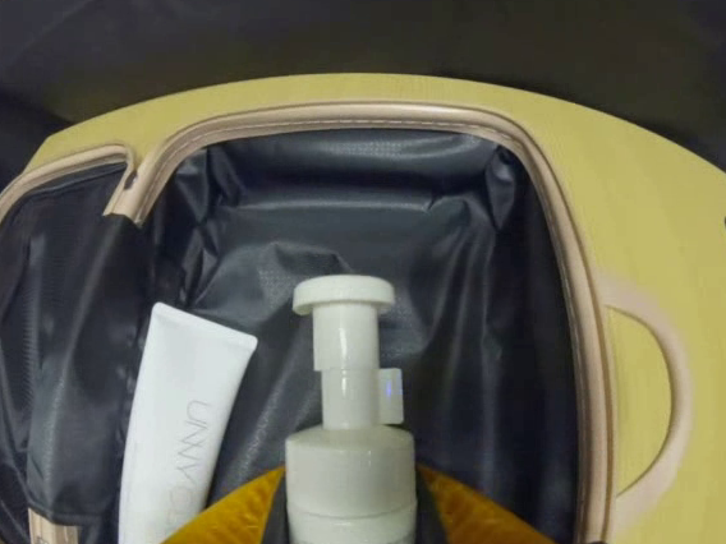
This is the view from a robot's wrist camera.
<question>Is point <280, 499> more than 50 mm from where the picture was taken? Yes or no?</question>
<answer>Yes</answer>
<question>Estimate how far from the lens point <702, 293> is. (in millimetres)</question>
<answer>285</answer>
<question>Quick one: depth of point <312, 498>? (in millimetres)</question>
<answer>92</answer>
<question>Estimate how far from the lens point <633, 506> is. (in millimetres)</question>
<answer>198</answer>
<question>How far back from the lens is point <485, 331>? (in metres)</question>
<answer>0.241</answer>
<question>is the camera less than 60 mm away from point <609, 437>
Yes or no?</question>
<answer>No</answer>
